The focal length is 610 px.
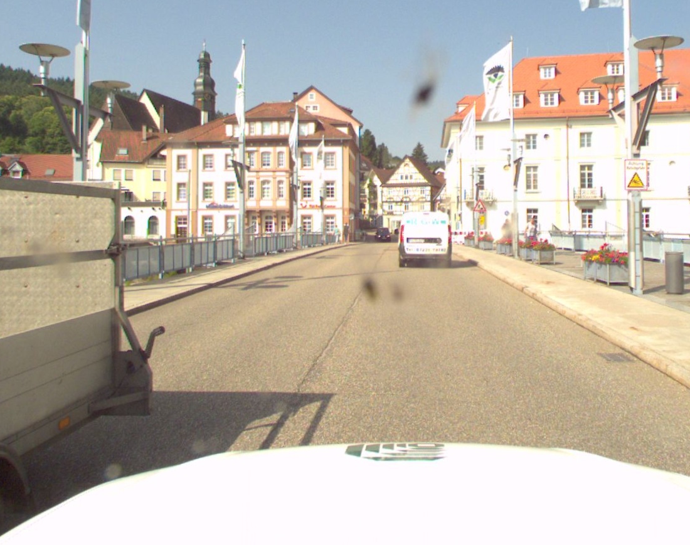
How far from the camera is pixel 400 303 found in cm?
1076

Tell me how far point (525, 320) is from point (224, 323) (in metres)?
4.29

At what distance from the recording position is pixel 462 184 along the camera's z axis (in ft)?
170

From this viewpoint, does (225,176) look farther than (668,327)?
Yes

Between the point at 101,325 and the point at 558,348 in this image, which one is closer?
the point at 101,325

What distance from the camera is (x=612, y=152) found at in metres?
47.9

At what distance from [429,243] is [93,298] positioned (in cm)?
1610

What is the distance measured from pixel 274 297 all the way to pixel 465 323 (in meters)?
4.26

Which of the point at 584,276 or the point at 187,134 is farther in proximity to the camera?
the point at 187,134

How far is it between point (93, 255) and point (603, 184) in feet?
166

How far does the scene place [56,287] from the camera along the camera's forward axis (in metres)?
4.18

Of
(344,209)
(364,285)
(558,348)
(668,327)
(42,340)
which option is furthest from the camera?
(344,209)

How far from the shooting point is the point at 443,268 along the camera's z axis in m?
18.7

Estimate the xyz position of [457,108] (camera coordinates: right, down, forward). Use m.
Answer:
(10.97, -15.71, 57.21)

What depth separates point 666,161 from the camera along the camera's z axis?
47.1 meters

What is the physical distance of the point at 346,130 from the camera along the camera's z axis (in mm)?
65404

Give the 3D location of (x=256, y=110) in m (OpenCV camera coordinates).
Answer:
(-10.06, -18.34, 69.00)

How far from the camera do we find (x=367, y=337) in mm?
7613

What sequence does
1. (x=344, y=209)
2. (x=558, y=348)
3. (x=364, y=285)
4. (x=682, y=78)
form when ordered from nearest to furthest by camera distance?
(x=558, y=348), (x=364, y=285), (x=682, y=78), (x=344, y=209)

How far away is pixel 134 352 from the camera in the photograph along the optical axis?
408 centimetres

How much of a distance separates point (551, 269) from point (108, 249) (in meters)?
14.4

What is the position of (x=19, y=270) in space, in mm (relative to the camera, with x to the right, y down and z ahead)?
(-2069, -26, 4061)

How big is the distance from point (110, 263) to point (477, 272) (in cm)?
1437
